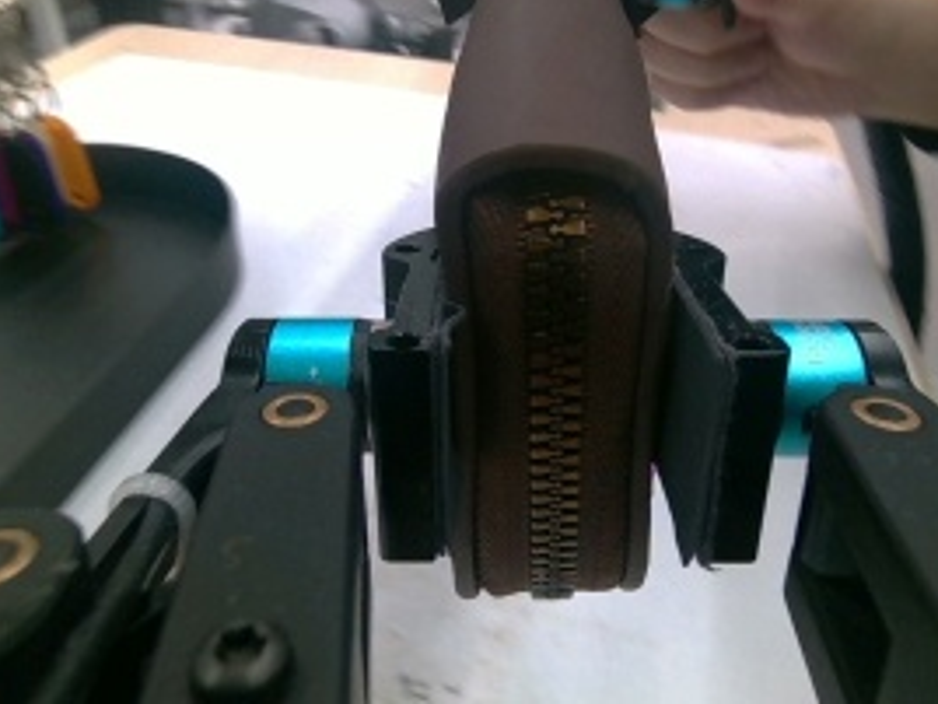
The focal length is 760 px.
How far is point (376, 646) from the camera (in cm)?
20.6
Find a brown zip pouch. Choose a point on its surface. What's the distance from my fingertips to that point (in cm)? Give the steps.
Where the fingertips would meet: pixel (544, 334), depth ≈ 11.4 cm
Brown zip pouch: pixel (547, 201), depth ≈ 8.1 cm
Ahead = object depth - fingertip depth = 8.1 - 11.4 = -3.3 cm
Right of the fingertips ≈ -0.2 cm
Down from the fingertips ≈ -1.6 cm
Distance = √(ahead² + right² + down²) = √((-3.3)² + (-0.2)² + (-1.6)²) = 3.7 cm
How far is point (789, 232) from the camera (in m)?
0.40
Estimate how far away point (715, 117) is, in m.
0.51
